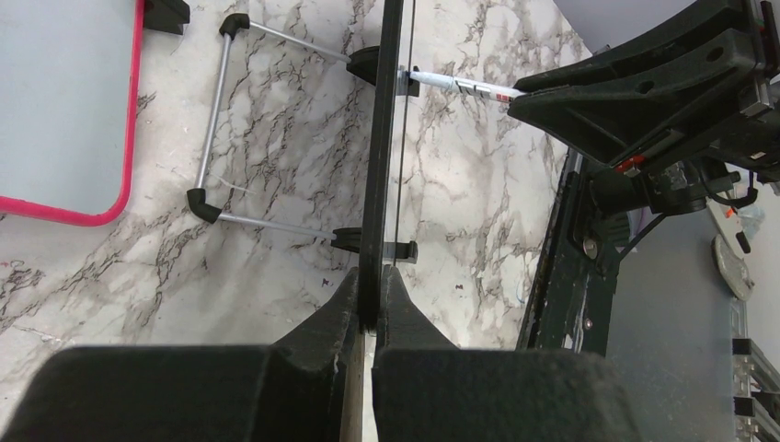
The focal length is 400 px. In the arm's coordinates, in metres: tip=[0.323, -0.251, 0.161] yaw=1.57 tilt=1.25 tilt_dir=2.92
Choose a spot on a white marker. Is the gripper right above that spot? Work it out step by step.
White marker: at (502, 94)
Going straight down, the gripper lands at: (262, 311)
Gap right in the image: about 0.114 m
Gap up in the image: about 0.139 m
Image right, in the arm's axes = (cos(yaw), sin(yaw)) = (cos(1.57), sin(1.57)) = (0.001, 1.000)
Image up, in the arm's axes = (-sin(yaw), cos(yaw)) = (-1.000, 0.001)
Move = gap right * image right + gap up * image up = 0.114 * (0.001, 1.000) + 0.139 * (-1.000, 0.001) = (-0.139, 0.114) m
Goal = tip + move = (0.323, -0.251) + (-0.139, 0.114) = (0.184, -0.137) m
Distance to move = sqrt((-0.139)^2 + 0.114^2) = 0.180 m
Lined up (within 0.02 m)? 0.180 >= 0.02, so no
